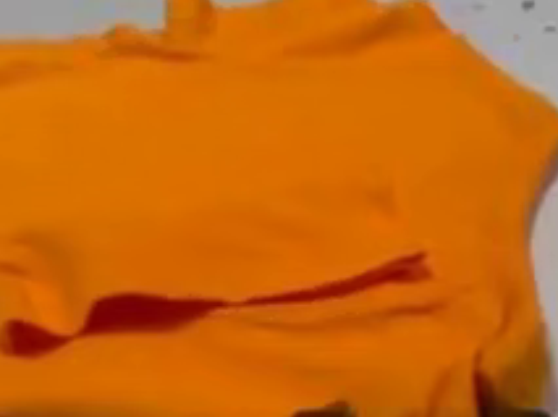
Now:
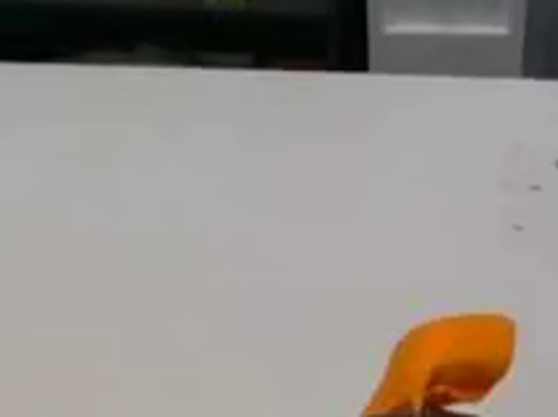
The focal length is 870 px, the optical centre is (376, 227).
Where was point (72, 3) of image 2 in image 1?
out of view
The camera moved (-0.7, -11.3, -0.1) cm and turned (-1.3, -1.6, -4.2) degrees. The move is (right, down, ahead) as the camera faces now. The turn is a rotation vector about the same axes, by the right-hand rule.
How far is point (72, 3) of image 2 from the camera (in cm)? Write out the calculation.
Same point in image 1: out of view, so can't triangulate
Estimated depth ≈ 180.3 cm
